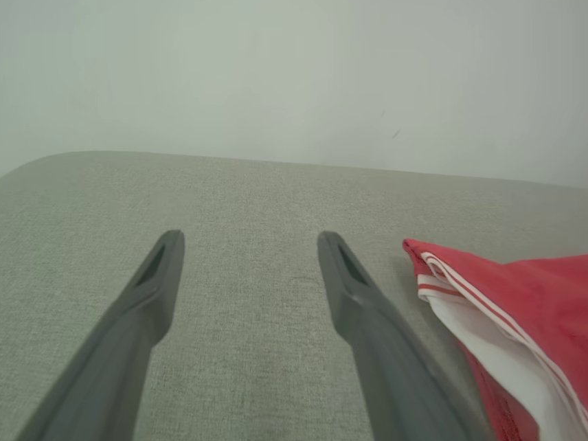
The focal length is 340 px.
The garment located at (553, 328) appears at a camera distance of 8.5 in.
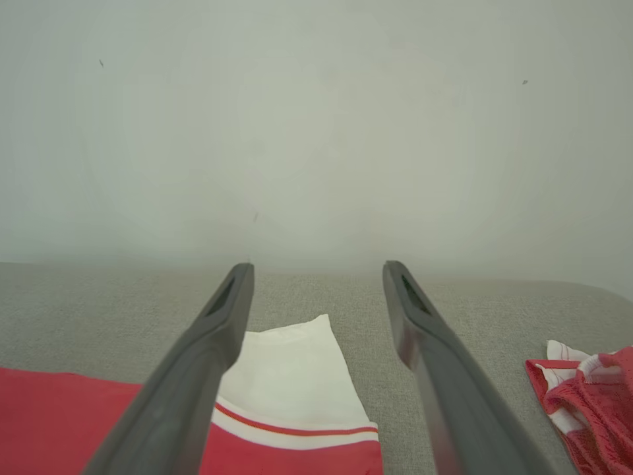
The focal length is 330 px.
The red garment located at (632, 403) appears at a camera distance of 7.6 in.
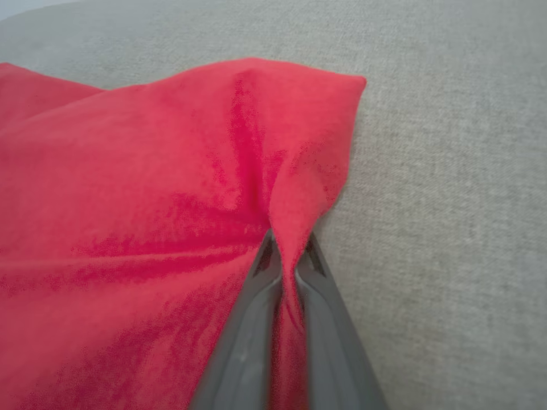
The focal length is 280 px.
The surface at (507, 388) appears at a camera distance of 2.6 in.
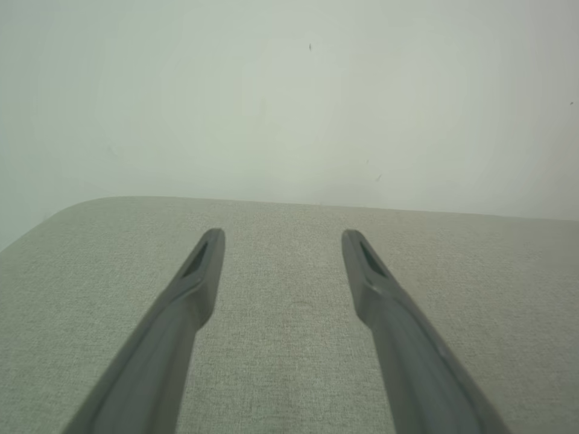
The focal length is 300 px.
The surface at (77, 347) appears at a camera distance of 8.5 in.
